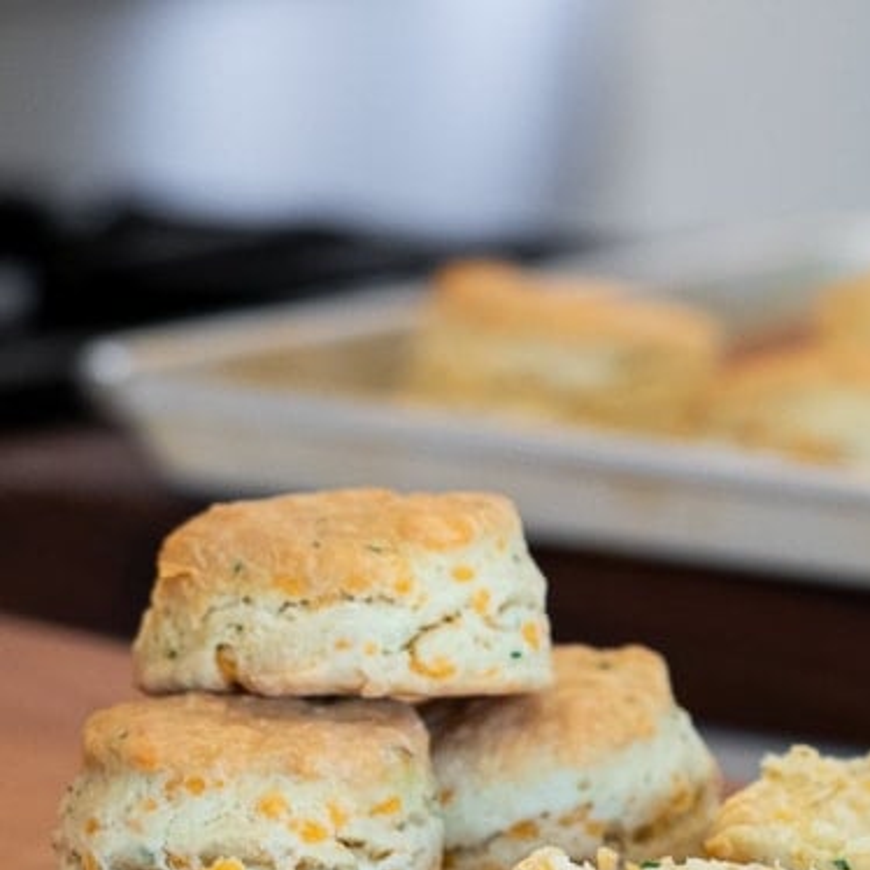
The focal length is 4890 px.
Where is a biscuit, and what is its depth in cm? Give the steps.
Location: (350, 596)
Endpoints: (150, 605), (545, 592)
Apparent size = √((545 - 150)² + (605 - 592)²) = 395 px
Physical size ≈ 6.4 cm
Depth = focal length · physical size / apparent size = 4890 · 6.4 / 395 = 79.2 cm
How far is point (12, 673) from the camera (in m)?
0.970
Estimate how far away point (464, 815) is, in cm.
80.8
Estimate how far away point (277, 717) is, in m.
0.787
